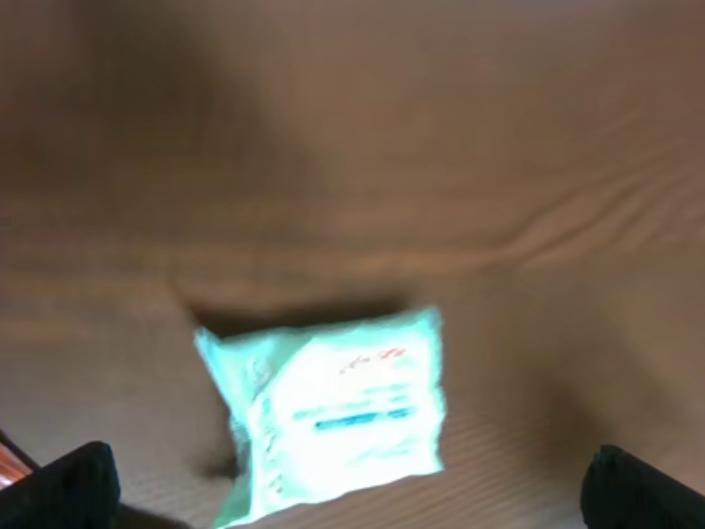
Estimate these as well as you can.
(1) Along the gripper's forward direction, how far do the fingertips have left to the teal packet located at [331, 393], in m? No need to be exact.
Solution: 0.11
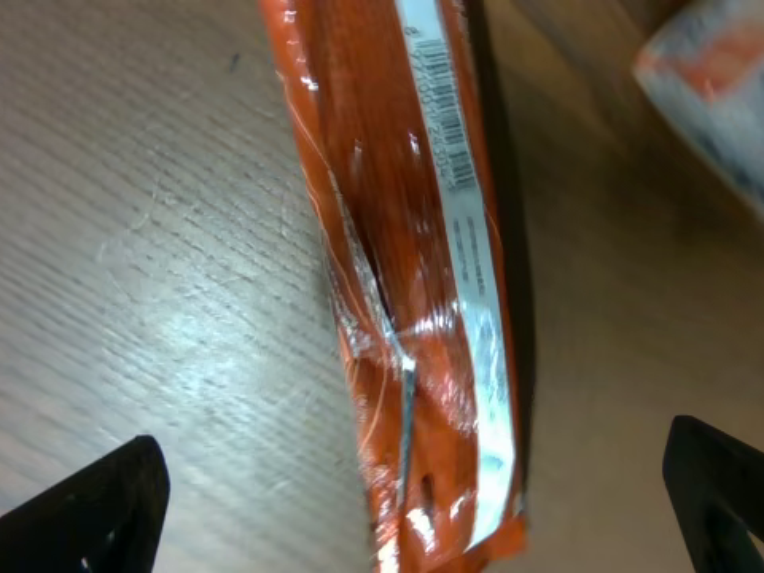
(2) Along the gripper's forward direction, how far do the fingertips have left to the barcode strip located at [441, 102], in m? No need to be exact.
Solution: 0.05
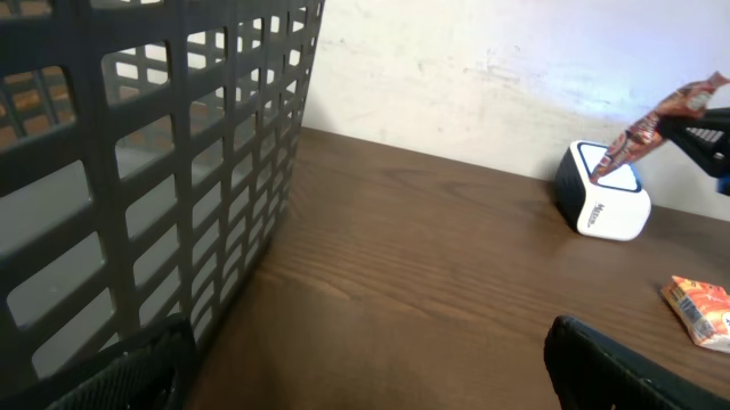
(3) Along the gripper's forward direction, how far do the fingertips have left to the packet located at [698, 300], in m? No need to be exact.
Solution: 0.21
